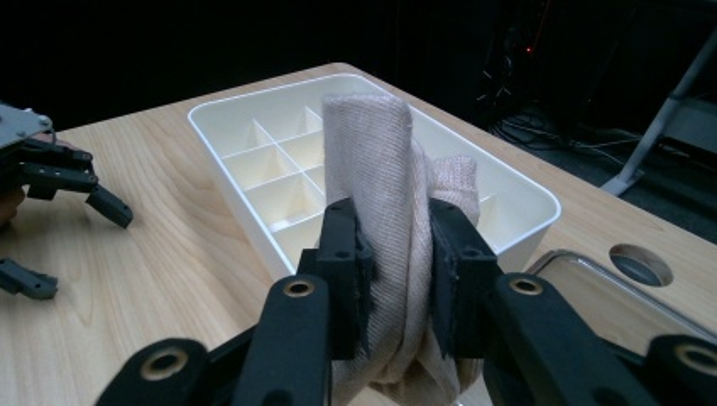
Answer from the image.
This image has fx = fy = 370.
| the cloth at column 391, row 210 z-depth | 8 cm |
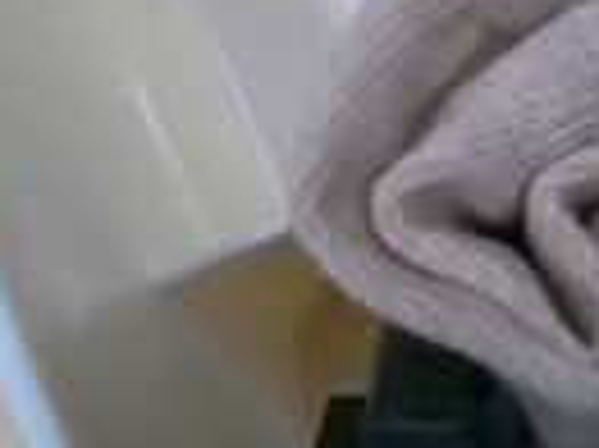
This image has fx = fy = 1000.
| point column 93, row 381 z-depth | 8 cm |
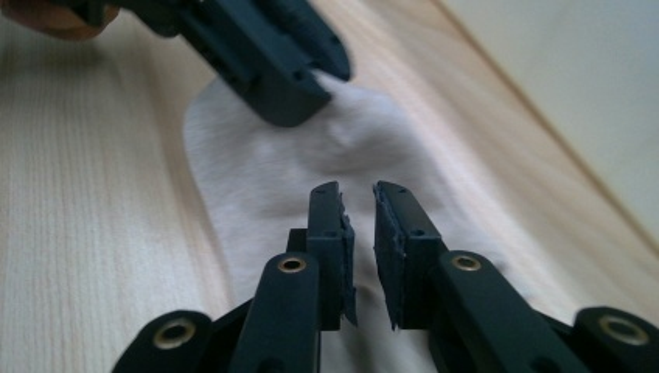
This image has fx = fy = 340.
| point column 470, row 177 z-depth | 14 cm |
